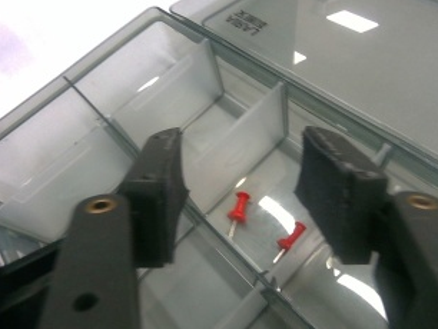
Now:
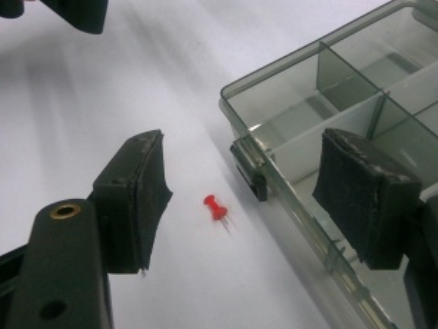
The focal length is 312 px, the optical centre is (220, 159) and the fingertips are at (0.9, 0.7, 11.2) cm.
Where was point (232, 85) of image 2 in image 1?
out of view
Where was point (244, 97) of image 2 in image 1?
[0, 151]
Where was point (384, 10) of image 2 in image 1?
[132, 29]
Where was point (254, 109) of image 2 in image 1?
[26, 156]
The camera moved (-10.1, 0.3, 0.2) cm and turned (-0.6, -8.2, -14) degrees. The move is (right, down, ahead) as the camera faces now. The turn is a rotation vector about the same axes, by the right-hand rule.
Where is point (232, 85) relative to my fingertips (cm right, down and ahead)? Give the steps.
Match in image 1: out of view, so can't triangulate
Depth by eye ≈ 16.4 cm
Right of the camera = (x − centre x) × depth / focal length = (232 − 220) × 16.4 / 312 = 0.6 cm
Down from the camera = (y − centre y) × depth / focal length = (85 − 159) × 16.4 / 312 = -3.9 cm
From the fingertips = (right, down, depth) − fingertips = (0.6, -3.9, 16.4) − (0.9, 0.7, 11.2) = (-0.3, -4.6, 5.2) cm
Would the fingertips close on that exact spot? no
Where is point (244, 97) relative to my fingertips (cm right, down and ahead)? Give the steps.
Match in image 1: (0, 151)
Lens distortion: small
With the camera's turn undone = (0, 151) rotated by (0.6, 8.2, 14) degrees = (68, 105)
Shift in x = 68 − 244 = -176 px
Pixels from centre = 68 − 220 = -152 px
Depth = (focal length × move right − pixels from centre × move ahead) / shift = (312 × (-10.1) − (-152) × 0.2) / (-176) = (-3151.2 − (-30.4)) / (-176) = -3120.8 / (-176) = 17.7 cm
Right of the camera = (x − centre x) × depth / focal length = (244 − 220) × 17.7 / 312 = 1.4 cm
Down from the camera = (y − centre y) × depth / focal length = (97 − 159) × 17.7 / 312 = -3.5 cm
From the fingertips = (right, down, depth) − fingertips = (1.4, -3.5, 17.7) − (0.9, 0.7, 11.2) = (0.5, -4.2, 6.5) cm
Would the fingertips close on that exact spot? no
